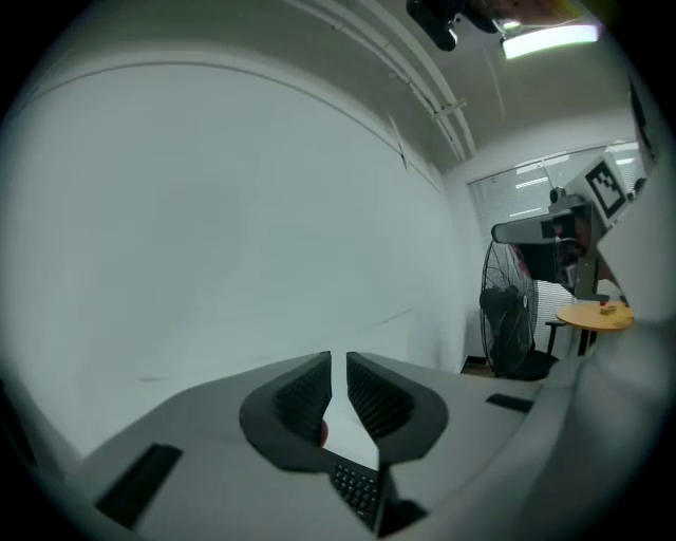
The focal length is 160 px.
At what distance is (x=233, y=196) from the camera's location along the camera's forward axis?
1.037 feet

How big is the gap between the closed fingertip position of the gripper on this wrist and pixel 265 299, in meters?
0.301

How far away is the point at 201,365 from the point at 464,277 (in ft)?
7.388

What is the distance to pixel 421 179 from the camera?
1.131 meters

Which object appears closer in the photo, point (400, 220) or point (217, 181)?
point (217, 181)

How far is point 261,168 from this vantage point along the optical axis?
14.20 inches

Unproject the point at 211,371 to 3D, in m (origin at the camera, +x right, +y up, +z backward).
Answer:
(-0.269, -0.214, -0.251)

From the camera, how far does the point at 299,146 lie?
0.442 m

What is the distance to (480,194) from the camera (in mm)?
1433

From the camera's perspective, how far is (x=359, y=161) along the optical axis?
2.084 feet

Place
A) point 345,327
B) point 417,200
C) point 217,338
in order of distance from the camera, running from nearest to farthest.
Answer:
point 217,338
point 345,327
point 417,200

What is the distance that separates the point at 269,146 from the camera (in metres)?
0.376

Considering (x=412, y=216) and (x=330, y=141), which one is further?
(x=412, y=216)

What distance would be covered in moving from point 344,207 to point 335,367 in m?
0.534

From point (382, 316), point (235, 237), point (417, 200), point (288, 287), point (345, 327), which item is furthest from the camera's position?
point (417, 200)

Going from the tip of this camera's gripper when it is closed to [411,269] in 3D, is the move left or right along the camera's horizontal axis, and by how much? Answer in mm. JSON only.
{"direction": "right", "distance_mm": 377}

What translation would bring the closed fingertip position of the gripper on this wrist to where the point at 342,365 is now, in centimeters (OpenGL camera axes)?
(0.5, -24.8, -35.5)

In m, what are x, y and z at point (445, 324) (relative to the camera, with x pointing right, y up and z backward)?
(0.824, -0.420, -1.065)

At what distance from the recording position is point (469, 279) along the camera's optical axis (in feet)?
5.161

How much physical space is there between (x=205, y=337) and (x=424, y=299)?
3.213ft

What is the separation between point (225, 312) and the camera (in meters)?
0.292

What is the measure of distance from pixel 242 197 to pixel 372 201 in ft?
1.685

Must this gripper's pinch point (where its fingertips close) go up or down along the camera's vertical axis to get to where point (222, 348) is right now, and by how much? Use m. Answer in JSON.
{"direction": "down", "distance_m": 0.112}

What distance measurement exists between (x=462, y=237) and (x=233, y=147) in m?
2.201

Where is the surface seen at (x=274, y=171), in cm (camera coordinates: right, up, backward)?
(-17.9, 27.6, -38.4)

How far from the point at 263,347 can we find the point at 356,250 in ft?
1.358

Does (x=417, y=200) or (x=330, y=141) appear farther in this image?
(x=417, y=200)
